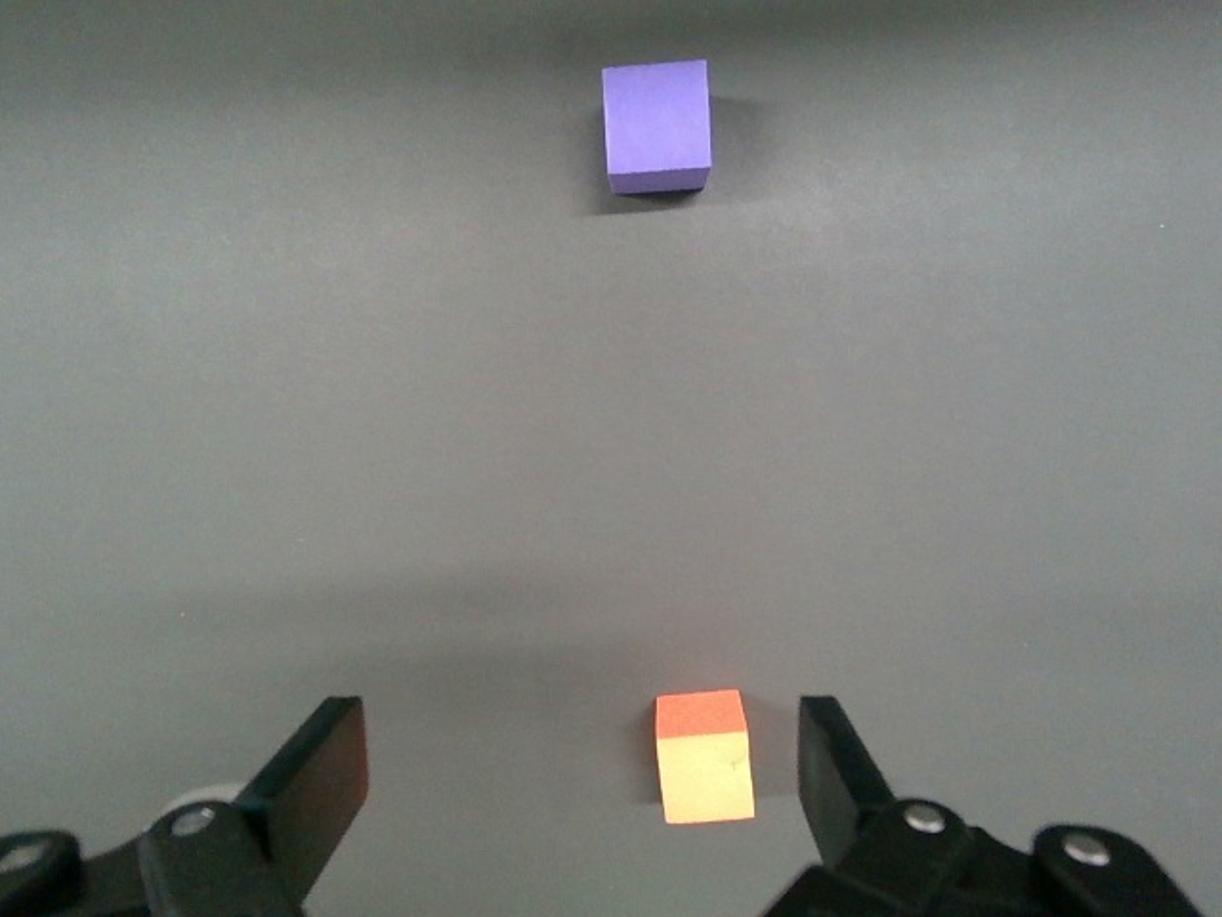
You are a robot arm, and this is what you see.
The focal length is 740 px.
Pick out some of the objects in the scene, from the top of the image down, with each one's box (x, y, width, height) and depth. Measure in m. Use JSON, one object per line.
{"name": "purple cube", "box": [601, 59, 111, 136], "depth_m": 0.430}
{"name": "orange cube", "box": [655, 690, 99, 133], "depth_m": 0.485}

